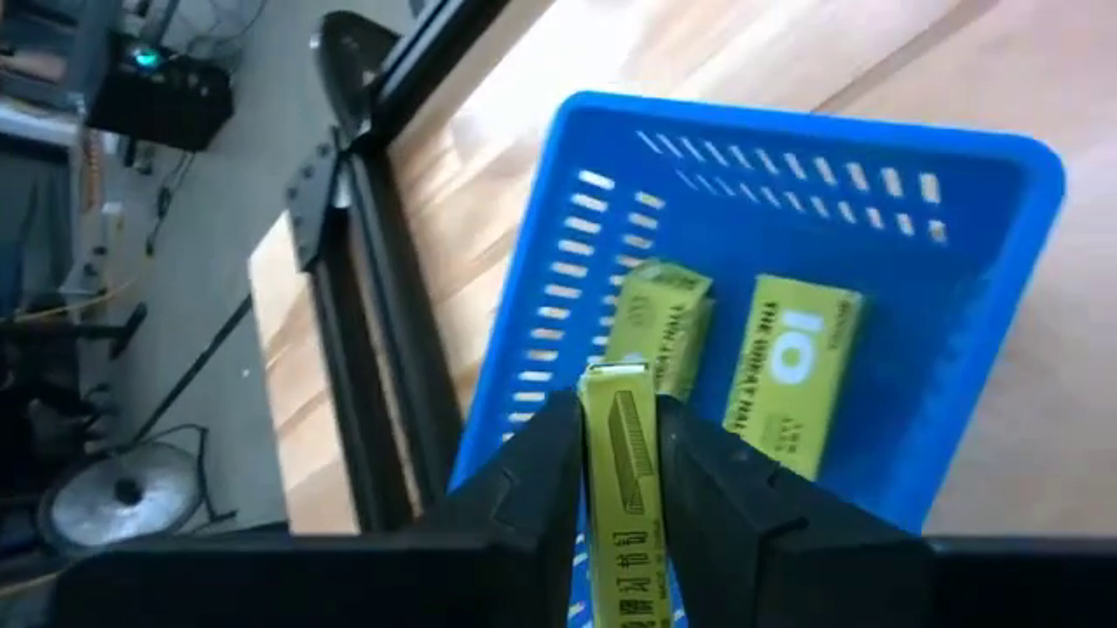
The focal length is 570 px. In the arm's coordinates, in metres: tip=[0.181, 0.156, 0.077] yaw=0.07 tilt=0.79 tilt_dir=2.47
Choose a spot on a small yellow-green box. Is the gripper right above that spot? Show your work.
Small yellow-green box: pixel (618, 457)
Spot straight below the gripper: (734, 414)
Gap right in the picture ≈ 0.009 m (measured parallel to the ground, though from here the point appears left of the landing spot)
Gap up in the picture ≈ -0.007 m
Picture right, in the arm's axes = (cos(yaw), sin(yaw)) = (cos(0.07), sin(0.07)) = (0.998, 0.070)
Picture up, in the arm's axes = (-sin(yaw), cos(yaw)) = (-0.070, 0.998)
Move = gap right * picture right + gap up * picture up = 0.009 * (0.998, 0.070) + (-0.007) * (-0.070, 0.998) = (0.009, -0.006) m
Target = tip + move = (0.181, 0.156) + (0.009, -0.006) = (0.190, 0.150) m
Distance to move = sqrt(0.009^2 + (-0.006)^2) = 0.011 m
Lined up (within 0.02 m)? 0.011 < 0.02, so yes
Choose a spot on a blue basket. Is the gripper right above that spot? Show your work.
Blue basket: pixel (945, 262)
Spot straight below the gripper: (734, 414)
Gap right in the picture ≈ 0.053 m
Gap up in the picture ≈ 0.037 m
Picture right, in the arm's axes = (cos(yaw), sin(yaw)) = (cos(0.07), sin(0.07)) = (0.998, 0.070)
Picture up, in the arm's axes = (-sin(yaw), cos(yaw)) = (-0.070, 0.998)
Move = gap right * picture right + gap up * picture up = 0.053 * (0.998, 0.070) + 0.037 * (-0.070, 0.998) = (0.050, 0.041) m
Target = tip + move = (0.181, 0.156) + (0.050, 0.041) = (0.231, 0.197) m
Distance to move = sqrt(0.050^2 + 0.041^2) = 0.065 m
Lined up (within 0.02 m)? 0.065 >= 0.02, so no
